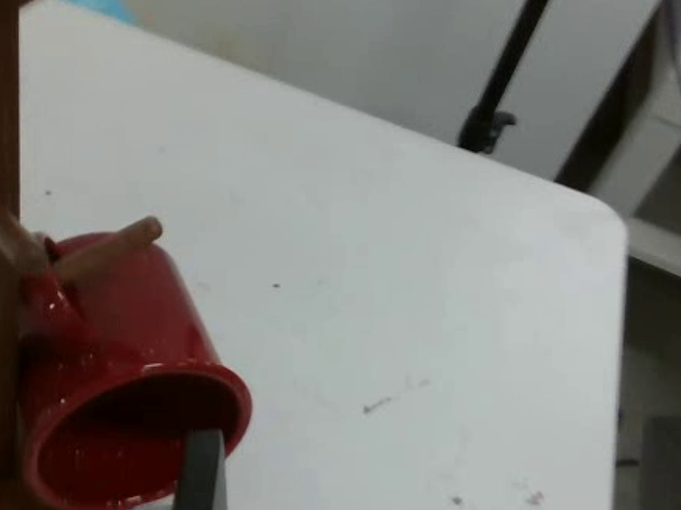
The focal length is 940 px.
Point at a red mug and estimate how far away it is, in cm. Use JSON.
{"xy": [120, 367], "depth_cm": 36.1}
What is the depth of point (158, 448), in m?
0.447
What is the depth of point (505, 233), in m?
0.670
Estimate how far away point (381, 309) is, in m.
0.597
